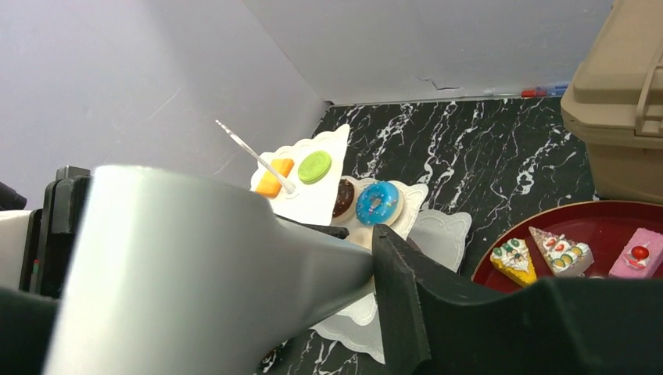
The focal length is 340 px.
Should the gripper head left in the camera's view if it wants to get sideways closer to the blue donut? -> No.
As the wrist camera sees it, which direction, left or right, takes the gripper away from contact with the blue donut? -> Left.
